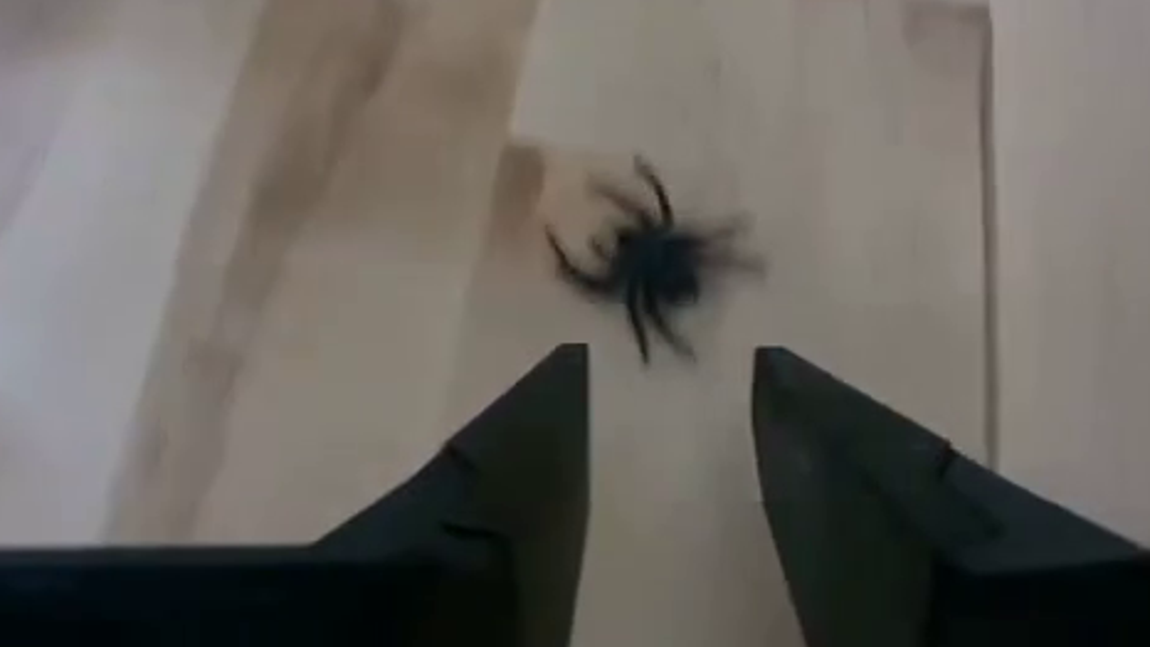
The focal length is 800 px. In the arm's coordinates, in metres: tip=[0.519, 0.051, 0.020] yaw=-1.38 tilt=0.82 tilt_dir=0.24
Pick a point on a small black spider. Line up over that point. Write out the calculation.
Small black spider: at (657, 258)
Spot straight below the gripper: (672, 416)
Error right in the image ≈ -0.001 m
Error up in the image ≈ 0.027 m
Image right, in the arm's axes = (cos(yaw), sin(yaw)) = (cos(-1.38), sin(-1.38)) = (0.190, -0.982)
Image up, in the arm's axes = (-sin(yaw), cos(yaw)) = (0.982, 0.190)
Move = error right * image right + error up * image up = -0.001 * (0.190, -0.982) + 0.027 * (0.982, 0.190) = (0.026, 0.006) m
New position = tip + move = (0.519, 0.051) + (0.026, 0.006) = (0.545, 0.057) m
Distance to move = sqrt(0.026^2 + 0.006^2) = 0.027 m
Lined up before moving (within 0.02 m)? 0.027 >= 0.02, so no
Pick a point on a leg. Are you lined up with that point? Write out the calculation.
Leg: at (598, 285)
Spot straight below the gripper: (672, 416)
Error right in the image ≈ -0.011 m
Error up in the image ≈ 0.021 m
Image right, in the arm's axes = (cos(yaw), sin(yaw)) = (cos(-1.38), sin(-1.38)) = (0.190, -0.982)
Image up, in the arm's axes = (-sin(yaw), cos(yaw)) = (0.982, 0.190)
Move = error right * image right + error up * image up = -0.011 * (0.190, -0.982) + 0.021 * (0.982, 0.190) = (0.019, 0.015) m
New position = tip + move = (0.519, 0.051) + (0.019, 0.015) = (0.538, 0.066) m
Distance to move = sqrt(0.019^2 + 0.015^2) = 0.024 m
Lined up (within 0.02 m)? 0.024 >= 0.02, so no
